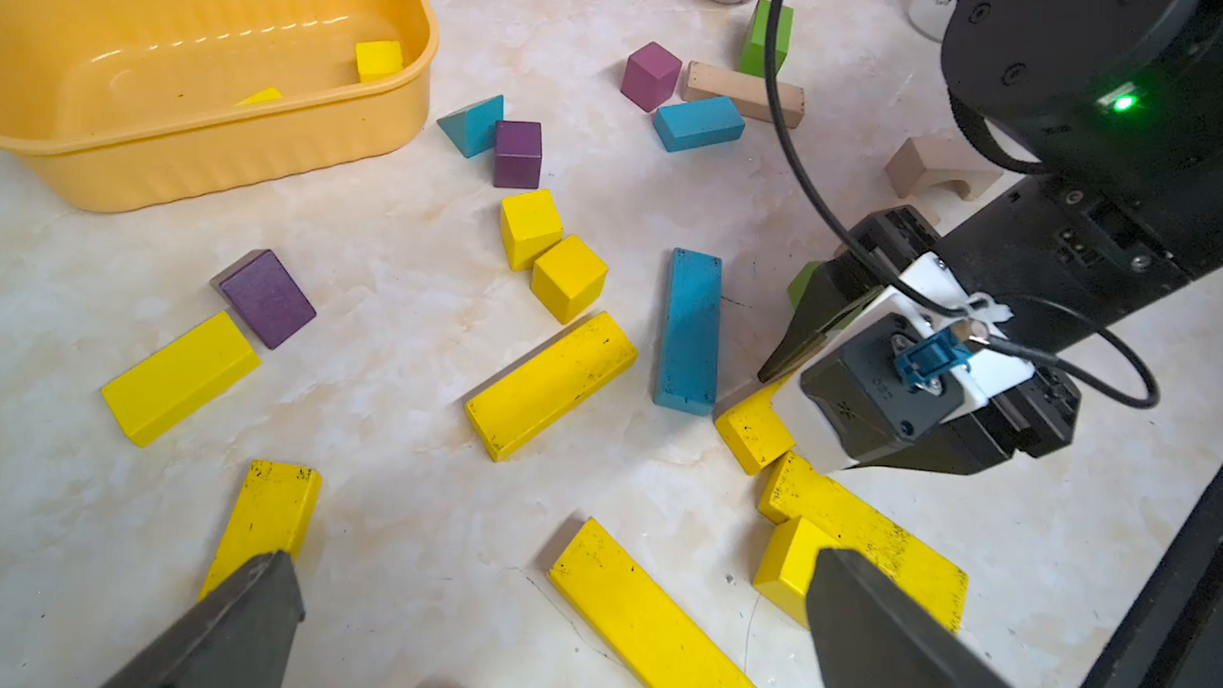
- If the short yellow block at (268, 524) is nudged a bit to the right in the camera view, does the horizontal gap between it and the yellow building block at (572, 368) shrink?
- yes
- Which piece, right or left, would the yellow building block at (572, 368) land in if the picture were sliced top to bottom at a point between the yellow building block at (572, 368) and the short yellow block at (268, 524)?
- right
